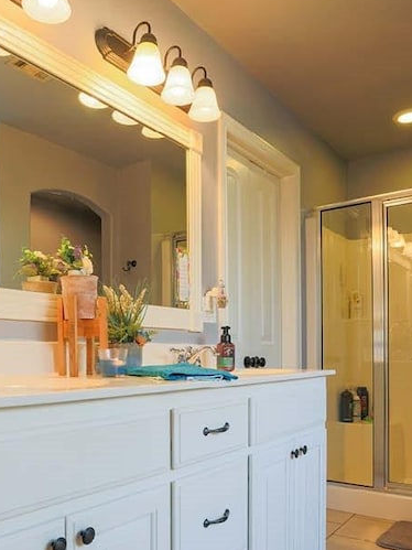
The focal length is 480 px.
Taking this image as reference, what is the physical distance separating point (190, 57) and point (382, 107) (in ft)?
4.77

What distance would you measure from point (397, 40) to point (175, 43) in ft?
3.57

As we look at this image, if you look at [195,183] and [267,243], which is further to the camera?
[267,243]

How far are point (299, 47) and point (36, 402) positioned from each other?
2294mm

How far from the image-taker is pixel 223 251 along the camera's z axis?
2318 millimetres

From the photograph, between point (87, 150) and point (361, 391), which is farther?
point (361, 391)

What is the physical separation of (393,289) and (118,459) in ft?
9.08

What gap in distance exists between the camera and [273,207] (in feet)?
10.2

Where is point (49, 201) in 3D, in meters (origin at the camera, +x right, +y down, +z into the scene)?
(-0.50, -0.22, 1.53)

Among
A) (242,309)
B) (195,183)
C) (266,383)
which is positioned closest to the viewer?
(266,383)

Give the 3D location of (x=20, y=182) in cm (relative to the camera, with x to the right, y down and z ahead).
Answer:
(-56, -27, 146)

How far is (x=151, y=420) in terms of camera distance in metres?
1.07

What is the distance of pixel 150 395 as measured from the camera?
107cm

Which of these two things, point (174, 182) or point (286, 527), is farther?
point (174, 182)

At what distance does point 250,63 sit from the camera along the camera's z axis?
2.64 metres

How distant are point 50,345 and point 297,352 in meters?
1.99

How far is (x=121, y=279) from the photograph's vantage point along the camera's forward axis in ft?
5.73

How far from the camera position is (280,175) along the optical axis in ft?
10.3

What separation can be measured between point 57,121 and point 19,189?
0.30 meters

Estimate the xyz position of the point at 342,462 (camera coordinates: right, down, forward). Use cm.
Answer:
(92, 127, 314)

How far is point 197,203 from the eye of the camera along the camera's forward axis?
86.0 inches

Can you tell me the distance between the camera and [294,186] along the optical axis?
315cm

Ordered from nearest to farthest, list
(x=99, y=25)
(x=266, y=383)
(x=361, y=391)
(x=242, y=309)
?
(x=266, y=383) < (x=99, y=25) < (x=242, y=309) < (x=361, y=391)
